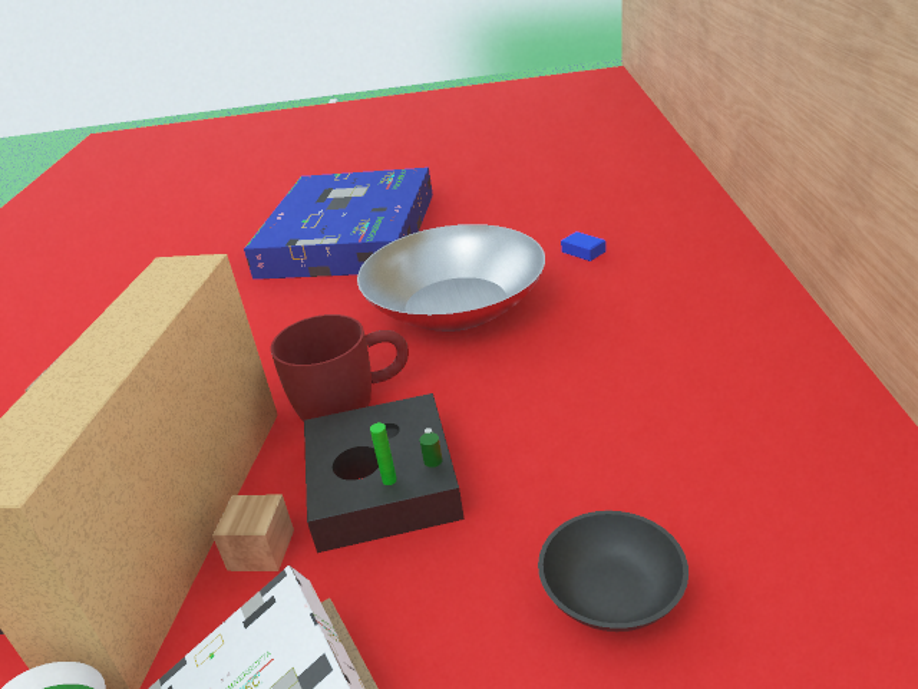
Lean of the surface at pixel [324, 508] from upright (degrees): 89°
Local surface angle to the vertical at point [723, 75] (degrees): 0°
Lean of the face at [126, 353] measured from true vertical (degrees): 90°
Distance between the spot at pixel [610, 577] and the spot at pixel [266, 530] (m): 0.212 m
